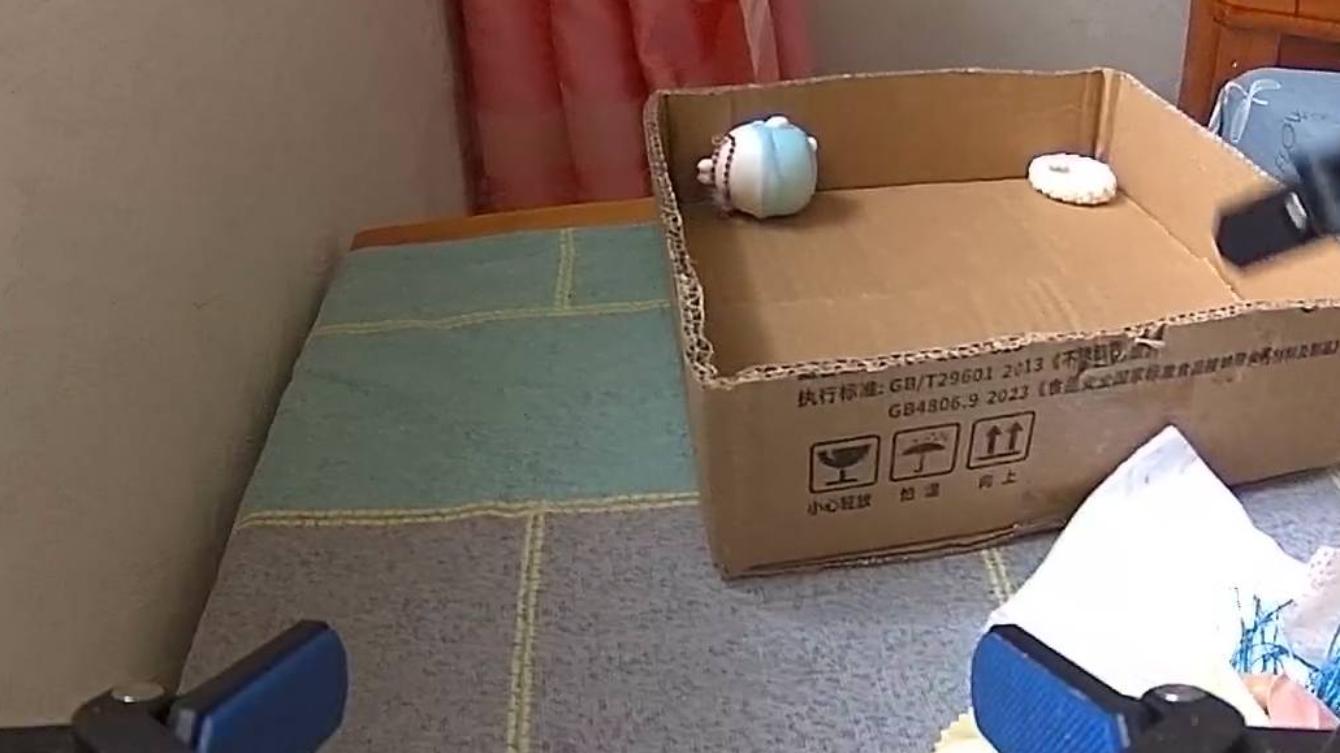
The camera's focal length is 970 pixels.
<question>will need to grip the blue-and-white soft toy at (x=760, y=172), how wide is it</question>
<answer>Roughly 5.5 centimetres.</answer>
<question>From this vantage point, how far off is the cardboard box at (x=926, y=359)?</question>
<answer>25.1 centimetres.</answer>
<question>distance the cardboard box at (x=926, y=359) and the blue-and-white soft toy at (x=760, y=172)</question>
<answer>Estimated: 20.4 centimetres.</answer>
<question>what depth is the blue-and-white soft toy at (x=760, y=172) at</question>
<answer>Roughly 43.1 centimetres.</answer>
